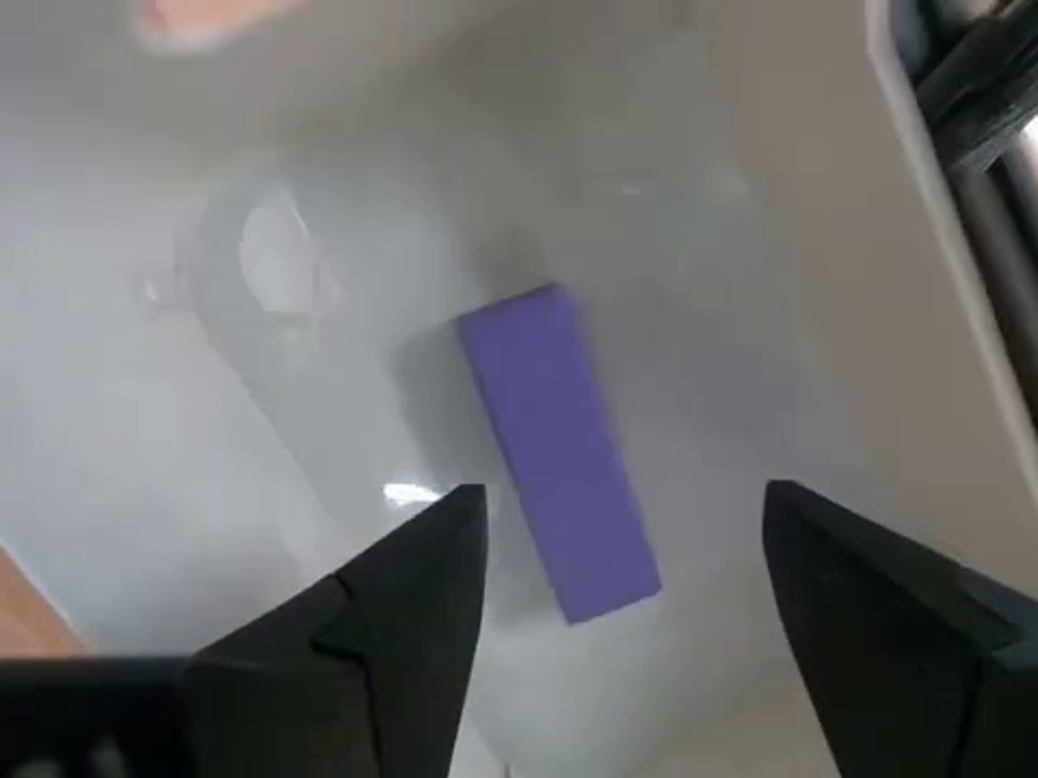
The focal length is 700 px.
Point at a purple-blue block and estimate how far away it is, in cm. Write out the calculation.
Position in the image: (522, 342)
Edge pixels: (509, 301), (612, 611)
Span in pixels = sqrt((612 - 509)**2 + (611 - 301)**2) = 327 px
Actual span ~ 7.7 cm
Depth = focal length * actual span / span in pixels = 700 * 7.7 / 327 = 16.5 cm
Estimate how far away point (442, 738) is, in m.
0.082
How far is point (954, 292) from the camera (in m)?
0.124
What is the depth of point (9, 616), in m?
0.160
